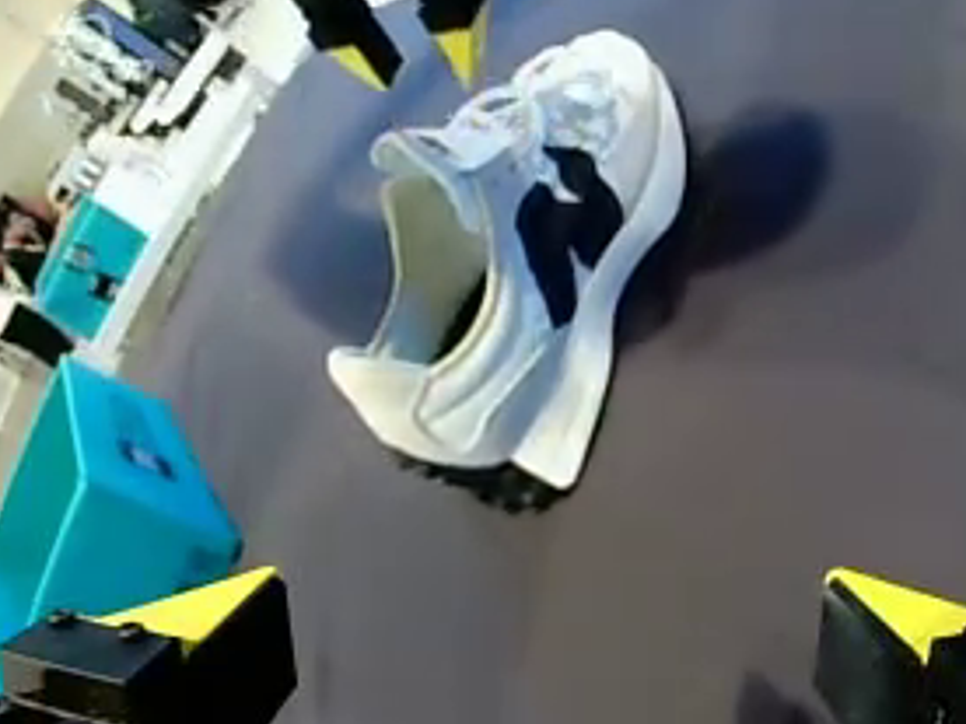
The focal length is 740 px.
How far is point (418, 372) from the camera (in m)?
0.325
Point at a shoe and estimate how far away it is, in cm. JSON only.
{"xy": [530, 208], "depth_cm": 34.6}
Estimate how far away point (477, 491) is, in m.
0.390
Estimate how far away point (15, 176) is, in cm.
490.7
